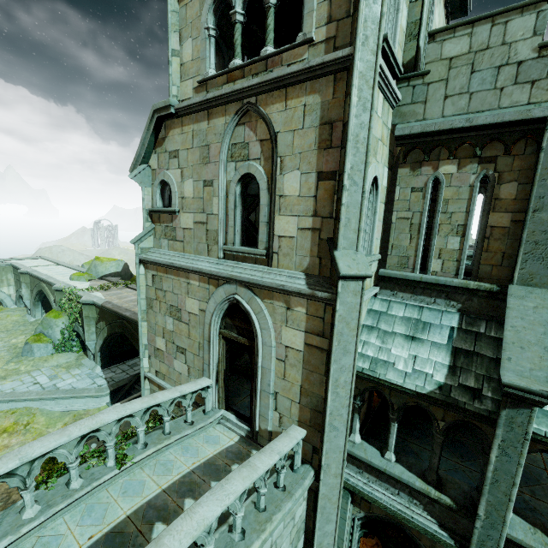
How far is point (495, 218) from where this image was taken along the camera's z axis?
242 inches

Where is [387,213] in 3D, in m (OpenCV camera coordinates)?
(3.17, -1.68, 7.64)

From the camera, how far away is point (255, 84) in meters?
6.24

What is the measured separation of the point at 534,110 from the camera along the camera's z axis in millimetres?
5406

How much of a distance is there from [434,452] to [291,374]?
3766mm

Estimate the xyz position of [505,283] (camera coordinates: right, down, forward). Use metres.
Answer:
(5.23, 0.22, 6.18)

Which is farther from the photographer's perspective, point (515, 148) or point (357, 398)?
point (357, 398)

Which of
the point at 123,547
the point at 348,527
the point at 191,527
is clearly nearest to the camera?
the point at 191,527

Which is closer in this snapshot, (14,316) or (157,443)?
(157,443)

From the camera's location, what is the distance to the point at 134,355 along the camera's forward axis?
21172 mm

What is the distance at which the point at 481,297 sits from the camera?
21.1ft

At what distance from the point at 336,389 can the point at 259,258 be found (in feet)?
11.7

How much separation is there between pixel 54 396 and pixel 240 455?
1538cm

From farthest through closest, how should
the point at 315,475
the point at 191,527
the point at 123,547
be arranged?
the point at 315,475
the point at 123,547
the point at 191,527

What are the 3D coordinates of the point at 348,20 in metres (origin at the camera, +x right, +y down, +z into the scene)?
(1.39, -4.69, 5.08)

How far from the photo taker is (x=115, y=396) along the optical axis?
17312mm

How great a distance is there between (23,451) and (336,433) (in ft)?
19.1

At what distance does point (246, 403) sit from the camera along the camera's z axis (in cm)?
890

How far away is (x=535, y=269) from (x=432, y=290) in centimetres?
197

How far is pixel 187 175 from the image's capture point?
822 centimetres

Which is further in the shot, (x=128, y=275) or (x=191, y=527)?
(x=128, y=275)

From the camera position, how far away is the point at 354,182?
535cm

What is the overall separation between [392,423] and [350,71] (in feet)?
25.8
